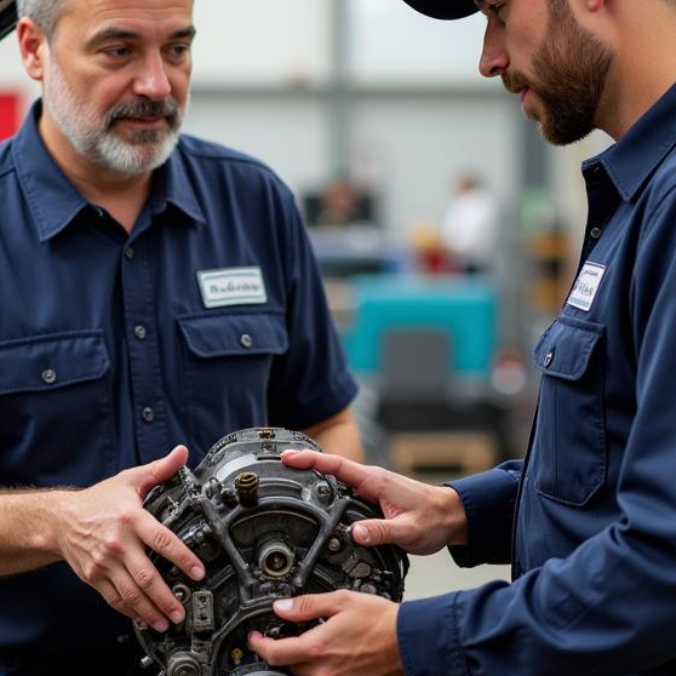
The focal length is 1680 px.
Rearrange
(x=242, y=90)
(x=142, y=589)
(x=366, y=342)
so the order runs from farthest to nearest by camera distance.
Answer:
(x=242, y=90), (x=366, y=342), (x=142, y=589)

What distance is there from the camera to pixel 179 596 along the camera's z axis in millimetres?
1793

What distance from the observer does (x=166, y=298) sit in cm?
244

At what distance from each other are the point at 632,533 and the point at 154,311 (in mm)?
1070

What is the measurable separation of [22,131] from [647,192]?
3.83ft

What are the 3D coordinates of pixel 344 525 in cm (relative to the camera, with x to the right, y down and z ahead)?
(1, 20, 182)

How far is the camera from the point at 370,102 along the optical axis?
54.4 ft

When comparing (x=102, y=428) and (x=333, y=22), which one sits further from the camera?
(x=333, y=22)

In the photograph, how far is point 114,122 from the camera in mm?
2386

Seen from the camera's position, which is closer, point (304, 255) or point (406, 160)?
point (304, 255)

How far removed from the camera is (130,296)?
2.42m

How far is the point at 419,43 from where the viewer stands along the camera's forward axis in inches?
649

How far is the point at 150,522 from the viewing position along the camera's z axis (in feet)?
5.85

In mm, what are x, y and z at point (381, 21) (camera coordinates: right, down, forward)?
(418, -3108, 16569)

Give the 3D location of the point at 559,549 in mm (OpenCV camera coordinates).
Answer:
(228, 218, 1739)

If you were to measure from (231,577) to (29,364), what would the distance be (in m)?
0.65

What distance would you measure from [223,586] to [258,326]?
0.75 metres

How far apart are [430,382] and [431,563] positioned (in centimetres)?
232

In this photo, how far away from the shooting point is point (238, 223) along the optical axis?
256 centimetres

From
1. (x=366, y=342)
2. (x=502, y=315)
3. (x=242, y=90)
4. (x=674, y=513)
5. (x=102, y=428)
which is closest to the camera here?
(x=674, y=513)

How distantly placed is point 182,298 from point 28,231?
9.5 inches

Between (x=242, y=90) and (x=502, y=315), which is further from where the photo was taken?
(x=242, y=90)

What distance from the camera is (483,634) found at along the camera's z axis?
1.61m
